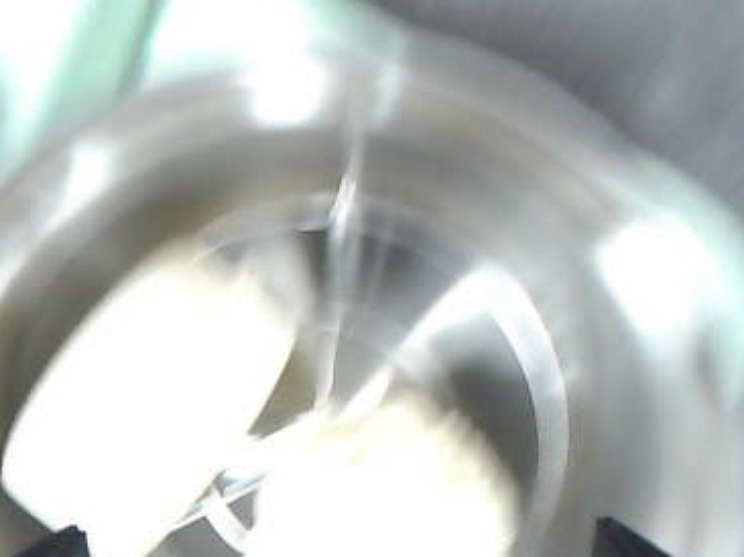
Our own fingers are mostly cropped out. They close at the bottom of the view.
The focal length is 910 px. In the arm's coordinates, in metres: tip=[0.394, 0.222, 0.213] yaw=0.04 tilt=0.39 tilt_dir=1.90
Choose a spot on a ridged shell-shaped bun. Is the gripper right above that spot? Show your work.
Ridged shell-shaped bun: at (381, 535)
Spot straight below the gripper: (376, 483)
Error right in the image ≈ 0.002 m
Error up in the image ≈ -0.009 m
Image right, in the arm's axes = (cos(yaw), sin(yaw)) = (cos(0.04), sin(0.04)) = (0.999, 0.040)
Image up, in the arm's axes = (-sin(yaw), cos(yaw)) = (-0.040, 0.999)
Move = error right * image right + error up * image up = 0.002 * (0.999, 0.040) + (-0.009) * (-0.040, 0.999) = (0.002, -0.009) m
New position = tip + move = (0.394, 0.222) + (0.002, -0.009) = (0.396, 0.213) m
Distance to move = sqrt(0.002^2 + (-0.009)^2) = 0.009 m
Lined up (within 0.02 m)? 0.009 < 0.02, so yes
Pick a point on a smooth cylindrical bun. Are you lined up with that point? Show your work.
Smooth cylindrical bun: at (151, 401)
Spot straight below the gripper: (376, 483)
Error right in the image ≈ -0.041 m
Error up in the image ≈ 0.017 m
Image right, in the arm's axes = (cos(yaw), sin(yaw)) = (cos(0.04), sin(0.04)) = (0.999, 0.040)
Image up, in the arm's axes = (-sin(yaw), cos(yaw)) = (-0.040, 0.999)
Move = error right * image right + error up * image up = -0.041 * (0.999, 0.040) + 0.017 * (-0.040, 0.999) = (-0.042, 0.015) m
New position = tip + move = (0.394, 0.222) + (-0.042, 0.015) = (0.352, 0.237) m
Distance to move = sqrt((-0.042)^2 + 0.015^2) = 0.045 m
Lined up (within 0.02 m)? 0.045 >= 0.02, so no
